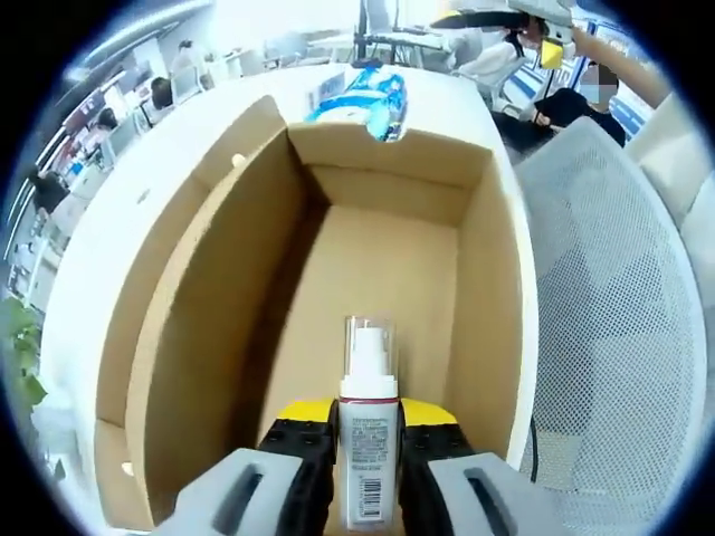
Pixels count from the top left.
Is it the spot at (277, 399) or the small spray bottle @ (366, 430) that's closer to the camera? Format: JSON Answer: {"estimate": "small spray bottle @ (366, 430)"}
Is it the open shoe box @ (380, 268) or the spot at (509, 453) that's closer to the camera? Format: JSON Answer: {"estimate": "spot at (509, 453)"}
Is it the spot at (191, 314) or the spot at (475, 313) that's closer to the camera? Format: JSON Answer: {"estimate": "spot at (191, 314)"}
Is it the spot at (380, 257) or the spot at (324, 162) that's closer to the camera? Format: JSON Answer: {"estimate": "spot at (324, 162)"}
